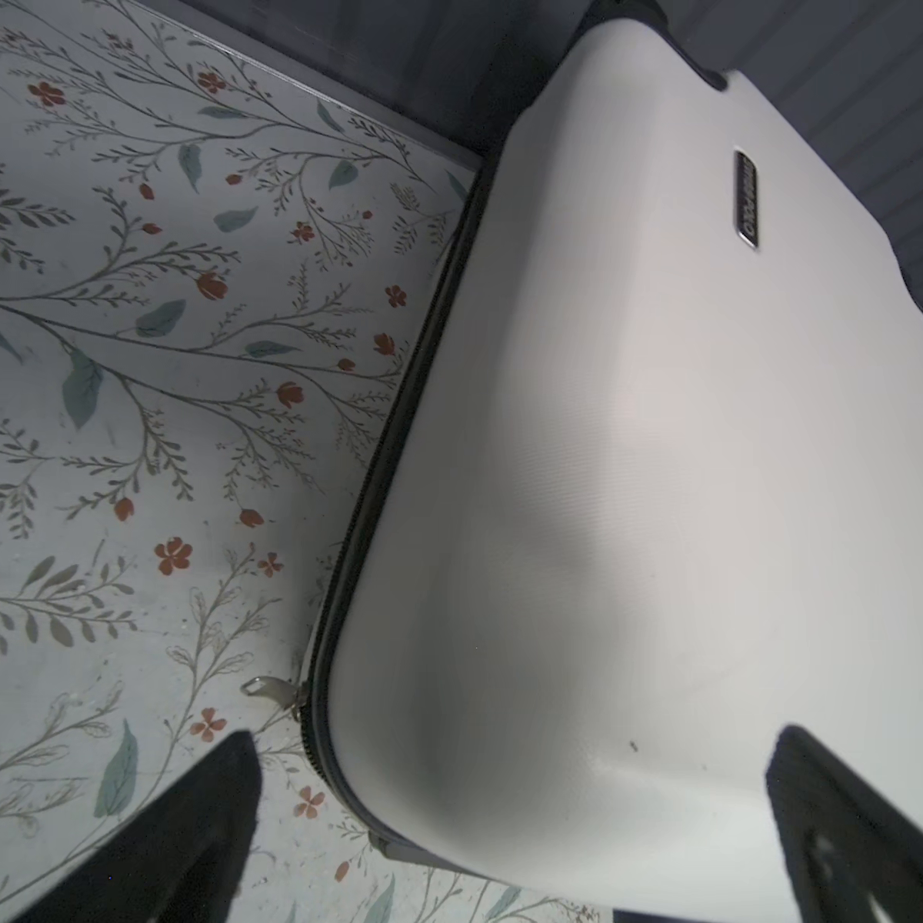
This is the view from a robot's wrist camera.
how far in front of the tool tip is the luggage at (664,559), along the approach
Roughly 0.055 meters.
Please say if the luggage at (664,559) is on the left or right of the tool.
Easy: right.
